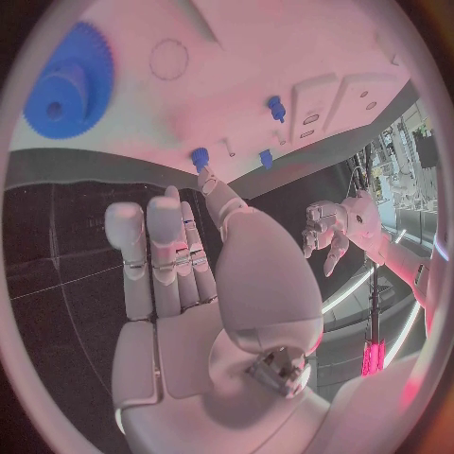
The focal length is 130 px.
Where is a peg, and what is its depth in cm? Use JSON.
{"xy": [200, 156], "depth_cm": 14.1}
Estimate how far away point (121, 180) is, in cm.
13.2
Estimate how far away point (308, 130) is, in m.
0.144
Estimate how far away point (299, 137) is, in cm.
16.5
